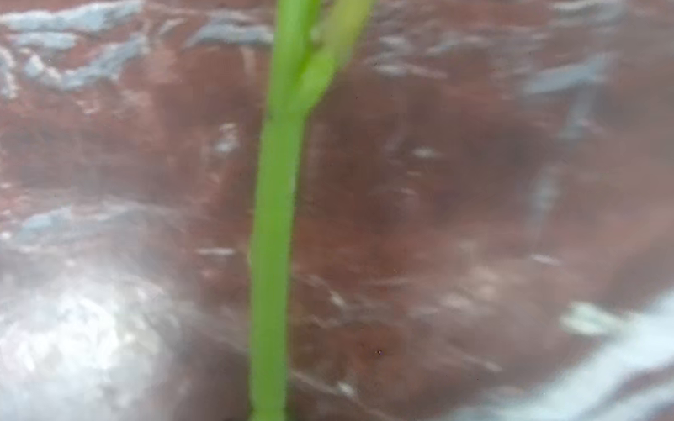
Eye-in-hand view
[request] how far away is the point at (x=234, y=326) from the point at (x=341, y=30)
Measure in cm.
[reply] Around 5 cm
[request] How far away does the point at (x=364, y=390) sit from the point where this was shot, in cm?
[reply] Around 11 cm
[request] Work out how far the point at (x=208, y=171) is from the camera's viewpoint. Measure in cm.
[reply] Around 9 cm
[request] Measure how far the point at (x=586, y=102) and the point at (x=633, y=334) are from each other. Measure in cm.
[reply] Around 4 cm
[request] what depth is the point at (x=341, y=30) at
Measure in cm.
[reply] Around 9 cm
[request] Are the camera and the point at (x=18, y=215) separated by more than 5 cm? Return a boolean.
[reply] True
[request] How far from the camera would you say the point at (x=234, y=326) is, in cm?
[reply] Around 10 cm
